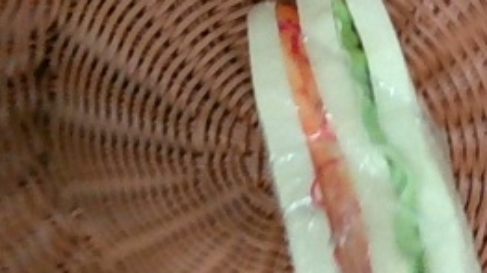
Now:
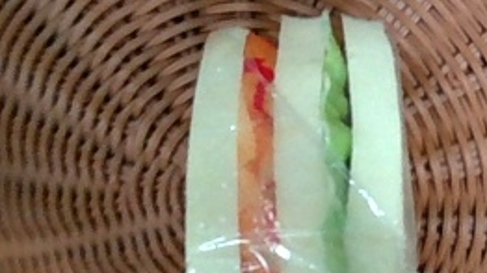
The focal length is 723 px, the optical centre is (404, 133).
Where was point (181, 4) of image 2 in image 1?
[203, 21]
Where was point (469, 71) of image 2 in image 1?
[436, 9]
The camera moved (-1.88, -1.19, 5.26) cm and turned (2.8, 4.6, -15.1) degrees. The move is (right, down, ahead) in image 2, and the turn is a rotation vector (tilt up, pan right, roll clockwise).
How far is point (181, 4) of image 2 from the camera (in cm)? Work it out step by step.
In image 1: (203, 21)
Lens distortion: small
Corrected for the turn = (203, 21) rotated by (-2.8, -4.6, 15.1) degrees = (174, -3)
Disparity in x = 174 - 181 = -7 px, too small to triangulate
Depth ≈ 21.9 cm
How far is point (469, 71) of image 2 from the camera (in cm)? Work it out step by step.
In image 1: (436, 9)
Lens distortion: small
Corrected for the turn = (436, 9) rotated by (-2.8, -4.6, 15.1) degrees = (405, 50)
Disparity in x = 405 - 469 = -64 px
Pixels from centre = 405 - 404 = 1 px
Depth = (focal length · move right - pixels from centre · move ahead) / disparity = (723 · (-1.88) - 1 · 5.26) / (-64) = (-1359.24 - 5.26) / (-64) = -1364.5 / (-64) = 21.3 cm
